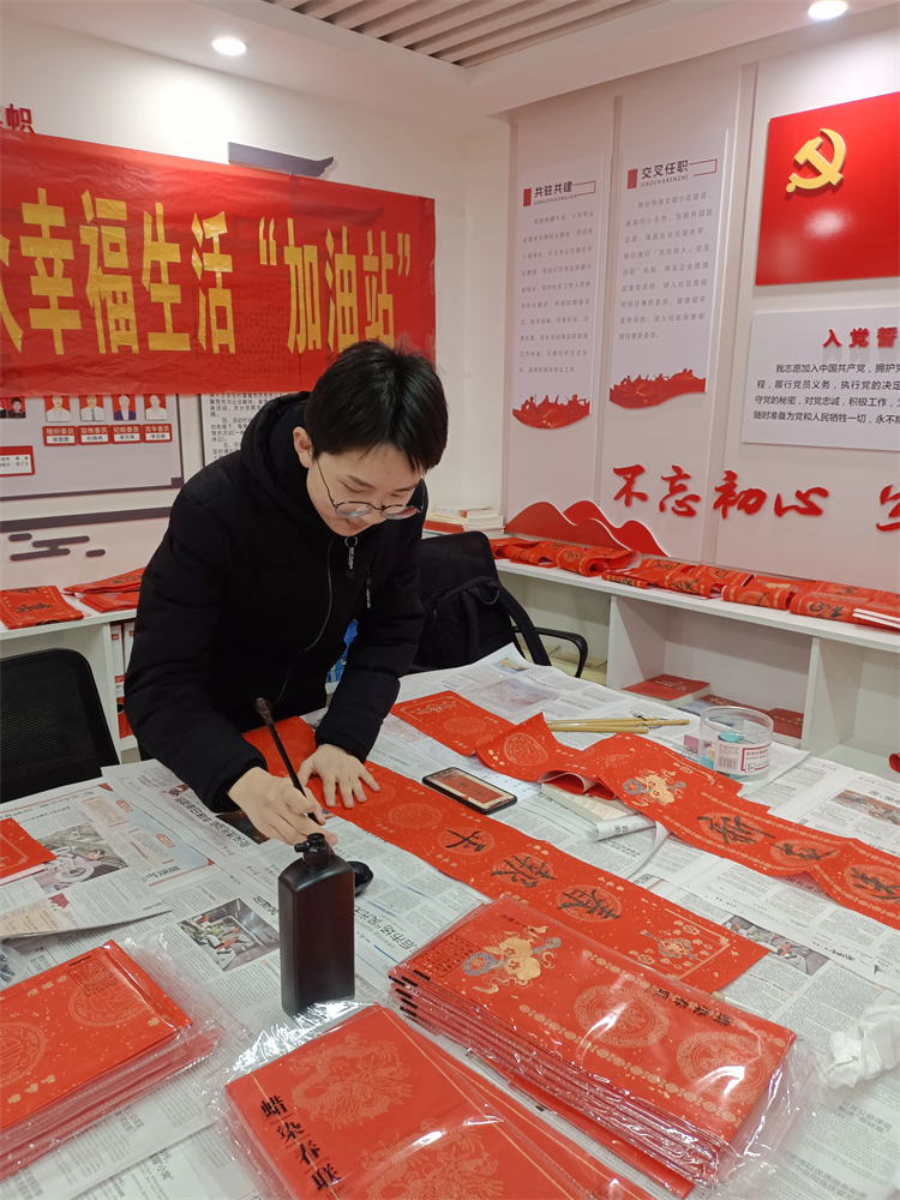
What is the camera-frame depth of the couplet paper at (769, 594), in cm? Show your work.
Opposite edges: (721, 595), (807, 583)
True span across the view ≈ 25.4 cm
Apparent span = √((807 − 721)² + (595 − 583)²) = 87 px
Focal length ≈ 870 px
Distance from the camera = focal length × true span / apparent span = 870 × 25.4 / 87 = 254.0 cm
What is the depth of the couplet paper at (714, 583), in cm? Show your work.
Opposite edges: (664, 588), (752, 574)
True span across the view ≈ 27.6 cm
Apparent span = √((752 − 664)² + (588 − 574)²) = 89 px
Distance from the camera = focal length × true span / apparent span = 870 × 27.6 / 89 = 269.8 cm
